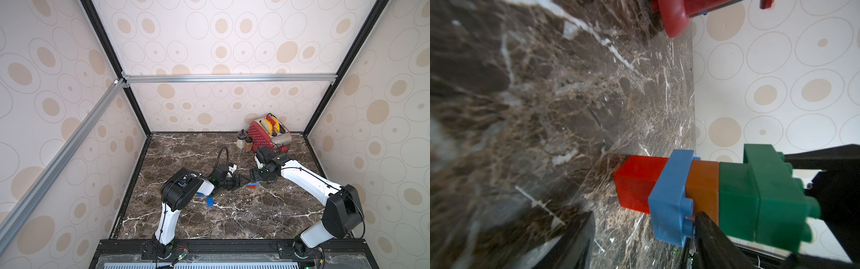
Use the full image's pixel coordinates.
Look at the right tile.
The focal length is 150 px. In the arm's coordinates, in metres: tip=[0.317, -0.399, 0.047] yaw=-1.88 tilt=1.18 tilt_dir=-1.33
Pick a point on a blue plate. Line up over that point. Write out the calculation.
Blue plate: pixel (669, 198)
Spot straight below the gripper: (642, 219)
Error right in the image ~ 0.000 m
Error up in the image ~ 0.016 m
Image right, in the arm's axes = (cos(yaw), sin(yaw)) = (cos(-1.88), sin(-1.88)) = (-0.304, -0.953)
Image up, in the arm's axes = (-sin(yaw), cos(yaw)) = (0.953, -0.304)
Move = error right * image right + error up * image up = 0.000 * (-0.304, -0.953) + 0.016 * (0.953, -0.304) = (0.015, -0.005) m
Target = tip + move = (0.317, -0.399) + (0.015, -0.005) = (0.332, -0.404) m
Length of the move = sqrt(0.015**2 + (-0.005)**2) = 0.016 m
Lined up already (within 0.02 m)? 0.016 < 0.02, so yes
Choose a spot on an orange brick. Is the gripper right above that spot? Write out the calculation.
Orange brick: pixel (704, 184)
Spot straight below the gripper: (642, 219)
Error right in the image ~ 0.015 m
Error up in the image ~ 0.021 m
Image right, in the arm's axes = (cos(yaw), sin(yaw)) = (cos(-1.88), sin(-1.88)) = (-0.304, -0.953)
Image up, in the arm's axes = (-sin(yaw), cos(yaw)) = (0.953, -0.304)
Move = error right * image right + error up * image up = 0.015 * (-0.304, -0.953) + 0.021 * (0.953, -0.304) = (0.015, -0.021) m
Target = tip + move = (0.317, -0.399) + (0.015, -0.021) = (0.332, -0.420) m
Length of the move = sqrt(0.015**2 + (-0.021)**2) = 0.026 m
Lined up (within 0.02 m)? 0.026 >= 0.02, so no
